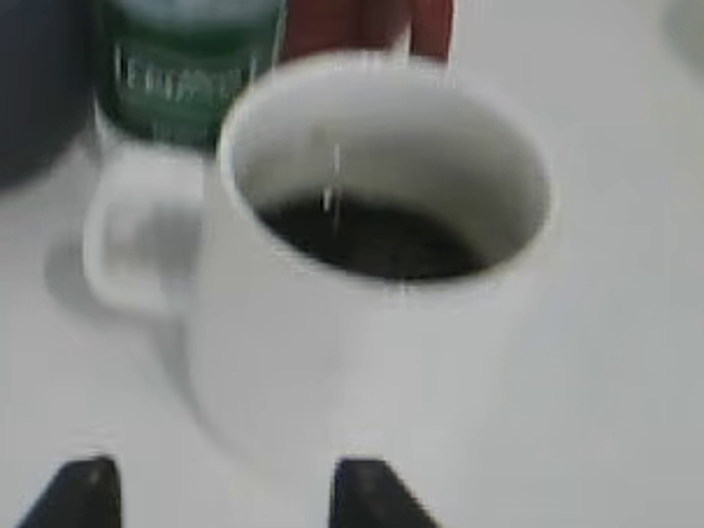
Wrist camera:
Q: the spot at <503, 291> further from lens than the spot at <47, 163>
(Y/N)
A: N.
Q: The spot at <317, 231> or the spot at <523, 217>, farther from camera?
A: The spot at <317, 231>.
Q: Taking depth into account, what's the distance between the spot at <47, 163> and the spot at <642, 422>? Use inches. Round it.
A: 8 inches.
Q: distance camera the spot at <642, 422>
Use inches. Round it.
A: 13 inches.
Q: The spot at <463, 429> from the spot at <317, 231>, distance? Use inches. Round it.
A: 3 inches.
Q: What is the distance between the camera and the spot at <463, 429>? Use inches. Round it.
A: 12 inches.
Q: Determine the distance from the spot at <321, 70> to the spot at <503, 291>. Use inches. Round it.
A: 3 inches.
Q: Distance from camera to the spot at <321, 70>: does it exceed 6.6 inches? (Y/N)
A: Y.
